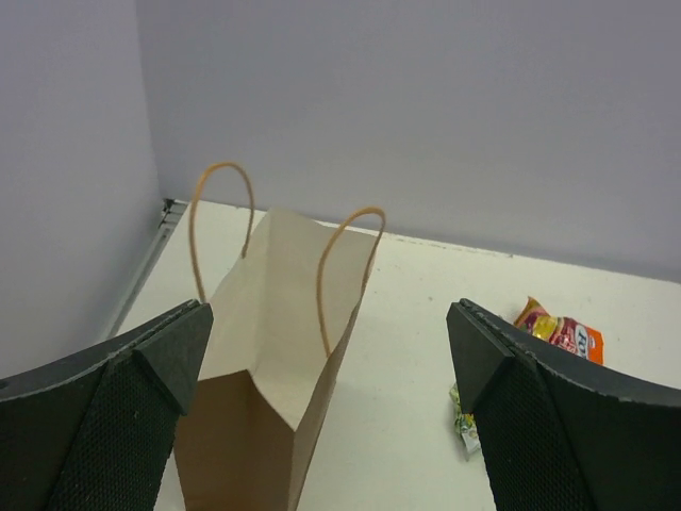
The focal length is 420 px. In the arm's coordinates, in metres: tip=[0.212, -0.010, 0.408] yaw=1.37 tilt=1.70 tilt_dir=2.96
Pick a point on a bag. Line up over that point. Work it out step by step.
Bag: pixel (280, 335)
Going straight down, the gripper lands: below the picture
Offset right in the picture ≈ -0.017 m
Offset up in the picture ≈ 0.093 m
Picture right, in the arm's axes = (cos(yaw), sin(yaw)) = (cos(1.37), sin(1.37)) = (0.199, 0.980)
Picture up, in the arm's axes = (-sin(yaw), cos(yaw)) = (-0.980, 0.199)
Move = offset right × picture right + offset up × picture up = -0.017 × (0.199, 0.980) + 0.093 × (-0.980, 0.199) = (-0.095, 0.002) m
Goal = tip + move = (0.212, -0.010) + (-0.095, 0.002) = (0.117, -0.008) m
Length of the move = √((-0.095)² + 0.002²) = 0.095 m
Lined up already (within 0.02 m)? 0.095 ≥ 0.02, so no
